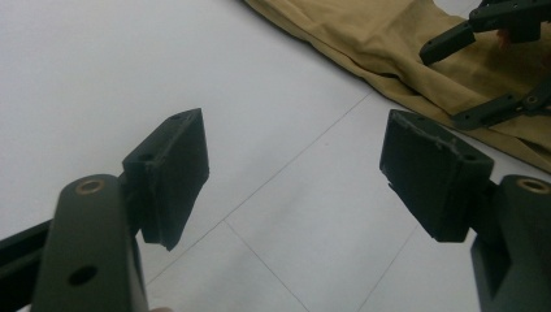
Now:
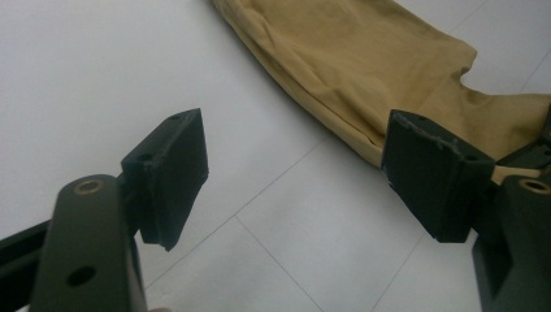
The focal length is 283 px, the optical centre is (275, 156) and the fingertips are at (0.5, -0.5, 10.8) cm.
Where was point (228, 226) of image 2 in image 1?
[217, 230]
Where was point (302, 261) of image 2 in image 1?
[290, 263]
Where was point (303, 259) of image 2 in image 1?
[291, 261]
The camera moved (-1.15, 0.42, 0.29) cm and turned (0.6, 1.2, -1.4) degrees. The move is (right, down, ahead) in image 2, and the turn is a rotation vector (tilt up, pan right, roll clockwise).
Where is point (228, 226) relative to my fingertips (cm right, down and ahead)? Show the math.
In image 1: (217, 230)
Lens distortion: small
With the camera's turn undone = (217, 230) rotated by (-0.6, -1.2, 1.4) degrees = (209, 232)
Disparity in x = 209 - 228 = -19 px
Pixels from centre = 209 - 275 = -66 px
Depth = (focal length × move right - pixels from centre × move ahead) / disparity = (283 × (-1.15) - (-66) × 0.29) / (-19) = (-325.45 - (-19.14)) / (-19) = -306.31 / (-19) = 16.1 cm
Right of the camera = (x - centre x) × depth / focal length = (228 - 275) × 16.1 / 283 = -2.7 cm
Down from the camera = (y - centre y) × depth / focal length = (226 - 156) × 16.1 / 283 = 4.0 cm
From the fingertips = (right, down, depth) - fingertips = (-2.7, 4.0, 16.1) - (0.5, -0.5, 10.8) = (-3.2, 4.5, 5.3) cm
Is that point where the fingertips would close? no
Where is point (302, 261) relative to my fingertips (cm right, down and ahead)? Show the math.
In image 1: (290, 263)
Lens distortion: small
With the camera's turn undone = (290, 263) rotated by (-0.6, -1.2, 1.4) degrees = (281, 267)
Disparity in x = 281 - 302 = -21 px
Pixels from centre = 281 - 275 = 6 px
Depth = (focal length × move right - pixels from centre × move ahead) / disparity = (283 × (-1.15) - 6 × 0.29) / (-21) = (-325.45 - 1.74) / (-21) = -327.19 / (-21) = 15.6 cm
Right of the camera = (x - centre x) × depth / focal length = (302 - 275) × 15.6 / 283 = 1.5 cm
Down from the camera = (y - centre y) × depth / focal length = (261 - 156) × 15.6 / 283 = 5.8 cm
From the fingertips = (right, down, depth) - fingertips = (1.5, 5.8, 15.6) - (0.5, -0.5, 10.8) = (1.0, 6.3, 4.8) cm
Is that point where the fingertips would close? no
